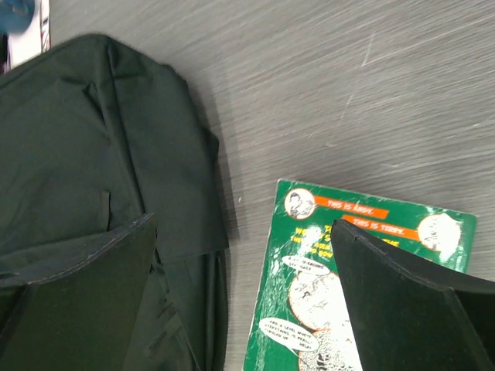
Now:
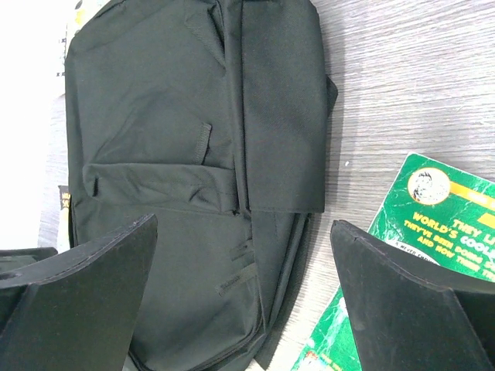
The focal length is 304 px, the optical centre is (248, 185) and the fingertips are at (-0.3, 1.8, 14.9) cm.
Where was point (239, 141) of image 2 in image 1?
[136, 201]
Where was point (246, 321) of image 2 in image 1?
out of view
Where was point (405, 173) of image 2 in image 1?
[280, 197]
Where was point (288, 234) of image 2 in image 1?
[202, 277]
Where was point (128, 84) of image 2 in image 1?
[15, 169]
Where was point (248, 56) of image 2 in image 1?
[129, 124]
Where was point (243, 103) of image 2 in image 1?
[133, 166]
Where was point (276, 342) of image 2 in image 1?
out of view
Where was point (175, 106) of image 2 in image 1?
[69, 181]
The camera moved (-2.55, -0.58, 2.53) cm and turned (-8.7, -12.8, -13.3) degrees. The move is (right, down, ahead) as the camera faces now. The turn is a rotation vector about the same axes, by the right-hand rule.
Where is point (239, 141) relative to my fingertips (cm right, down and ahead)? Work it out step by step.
In image 1: (136, 201)
Lens distortion: small
Without the rotation = (136, 201) rotated by (8.7, 12.8, 13.3) degrees = (212, 138)
Parallax in x = 212 − 239 = -27 px
Pixels from centre = 212 − 248 = -36 px
Depth = (focal length × move right − pixels from centre × move ahead) ÷ parallax = (304 × (-2.55) − (-36) × 2.53) ÷ (-27) = (-775.2 − (-91.08)) ÷ (-27) = -684.12 ÷ (-27) = 25.3 cm
Right of the camera = (x − centre x) × depth ÷ focal length = (239 − 248) × 25.3 ÷ 304 = -0.7 cm
Down from the camera = (y − centre y) × depth ÷ focal length = (141 − 185) × 25.3 ÷ 304 = -3.7 cm
From the fingertips = (right, down, depth) − fingertips = (-0.7, -3.7, 25.3) − (-0.3, 1.8, 14.9) = (-0.4, -5.5, 10.4) cm
Would closing now pinch that exact spot? no
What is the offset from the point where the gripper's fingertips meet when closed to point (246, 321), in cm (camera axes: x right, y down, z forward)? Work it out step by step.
In image 1: out of view, so can't triangulate
Depth ≈ 27.1 cm
Right of the camera ≈ -0.2 cm
Down from the camera ≈ 12.3 cm
From the fingertips = (right, down, depth) − fingertips = (-0.2, 12.3, 27.1) − (-0.3, 1.8, 14.9) = (0.1, 10.5, 12.2) cm
Would closing now pinch that exact spot? no
